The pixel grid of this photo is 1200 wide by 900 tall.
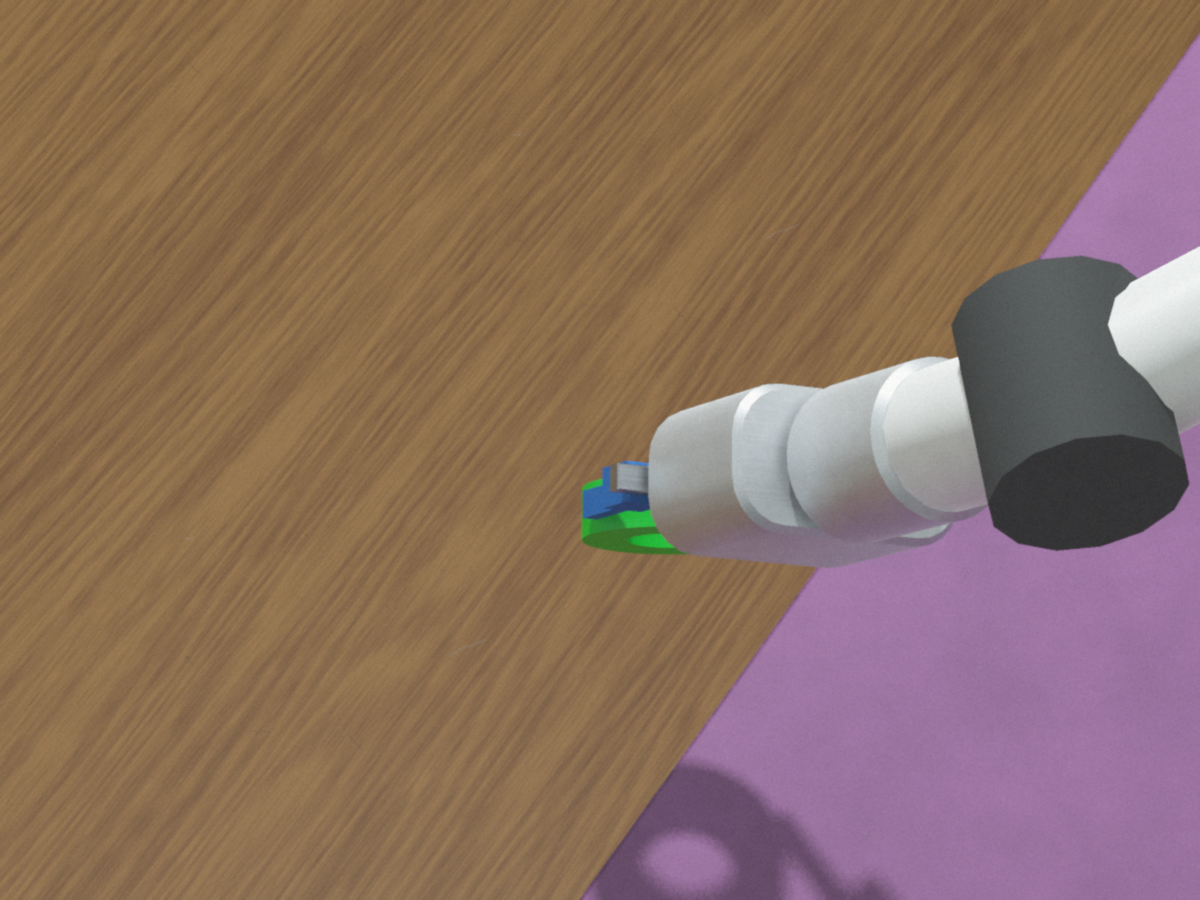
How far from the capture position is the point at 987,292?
1.492m

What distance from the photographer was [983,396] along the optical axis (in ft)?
4.856

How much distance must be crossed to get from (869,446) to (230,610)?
4.267 ft

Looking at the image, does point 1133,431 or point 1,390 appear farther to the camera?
point 1,390

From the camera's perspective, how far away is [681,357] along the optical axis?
2913 mm

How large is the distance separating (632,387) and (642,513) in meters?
1.224

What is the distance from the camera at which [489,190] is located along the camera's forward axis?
9.794 ft

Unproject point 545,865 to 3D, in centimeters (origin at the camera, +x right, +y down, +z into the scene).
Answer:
(-3.1, 23.8, 270.9)

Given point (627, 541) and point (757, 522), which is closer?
point (757, 522)

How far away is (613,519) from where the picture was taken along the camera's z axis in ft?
5.522

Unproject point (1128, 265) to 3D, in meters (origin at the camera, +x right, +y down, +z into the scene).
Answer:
(0.214, -0.075, 1.916)

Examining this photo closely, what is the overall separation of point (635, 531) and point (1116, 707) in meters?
0.225

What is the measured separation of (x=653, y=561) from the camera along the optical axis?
2.828m

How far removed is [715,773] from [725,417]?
22.8cm

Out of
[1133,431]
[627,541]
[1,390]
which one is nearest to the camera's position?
[1133,431]

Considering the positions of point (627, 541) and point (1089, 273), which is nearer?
point (1089, 273)

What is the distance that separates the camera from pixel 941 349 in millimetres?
2918

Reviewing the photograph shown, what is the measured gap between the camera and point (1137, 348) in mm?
1471

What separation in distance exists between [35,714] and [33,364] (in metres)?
0.252

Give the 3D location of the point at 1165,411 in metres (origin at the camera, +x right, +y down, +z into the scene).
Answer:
(0.176, -0.012, 1.471)

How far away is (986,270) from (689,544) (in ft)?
4.436

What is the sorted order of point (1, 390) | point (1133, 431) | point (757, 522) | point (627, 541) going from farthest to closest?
point (1, 390) > point (627, 541) > point (757, 522) > point (1133, 431)

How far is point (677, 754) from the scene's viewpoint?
2.752 metres
